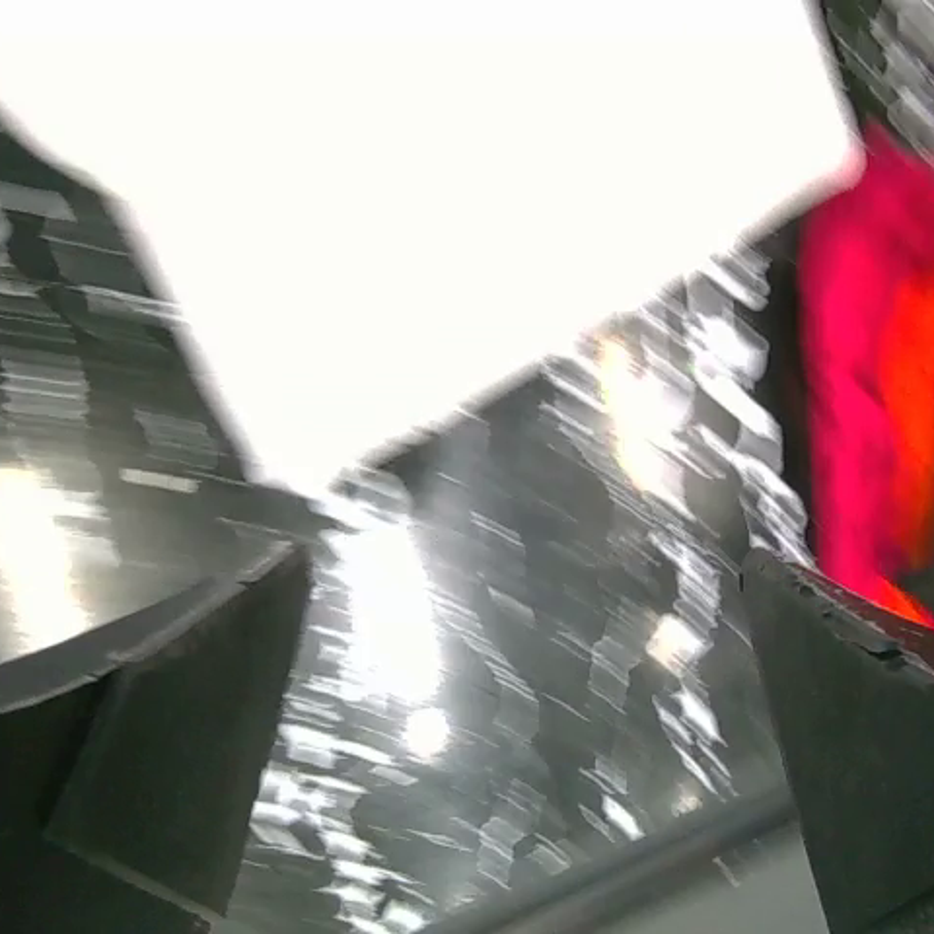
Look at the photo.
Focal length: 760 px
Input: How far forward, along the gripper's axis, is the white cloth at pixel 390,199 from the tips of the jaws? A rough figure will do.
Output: approx. 6 inches
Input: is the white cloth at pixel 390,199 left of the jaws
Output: yes
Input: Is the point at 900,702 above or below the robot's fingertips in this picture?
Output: below
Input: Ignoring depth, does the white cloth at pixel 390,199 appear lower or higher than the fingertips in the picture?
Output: higher
